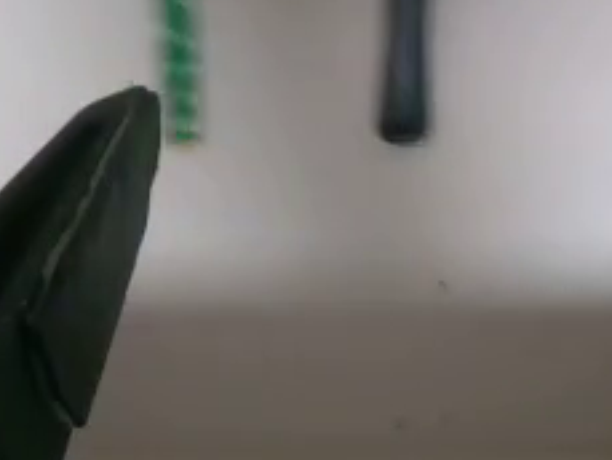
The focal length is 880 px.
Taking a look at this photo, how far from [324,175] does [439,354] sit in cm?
9.1

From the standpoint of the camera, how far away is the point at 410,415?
14.89 inches

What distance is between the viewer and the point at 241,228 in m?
0.380

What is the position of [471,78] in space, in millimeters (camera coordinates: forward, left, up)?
(361, -70, 64)

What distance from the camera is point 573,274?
1.190ft

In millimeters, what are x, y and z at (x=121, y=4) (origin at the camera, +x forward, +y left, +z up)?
(379, 78, 97)

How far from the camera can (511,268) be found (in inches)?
14.41

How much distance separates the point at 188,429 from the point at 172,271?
2.67 inches

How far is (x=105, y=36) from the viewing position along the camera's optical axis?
1.246 ft

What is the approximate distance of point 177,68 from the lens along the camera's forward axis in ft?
1.228

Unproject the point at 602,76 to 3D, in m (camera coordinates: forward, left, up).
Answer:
(0.352, -0.125, 0.065)

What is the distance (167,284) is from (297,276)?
0.183 ft

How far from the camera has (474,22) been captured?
358 mm

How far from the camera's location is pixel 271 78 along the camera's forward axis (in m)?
0.374

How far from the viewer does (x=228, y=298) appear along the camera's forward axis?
38.4cm

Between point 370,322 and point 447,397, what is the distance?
0.046 m

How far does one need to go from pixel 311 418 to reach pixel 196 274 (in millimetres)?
78
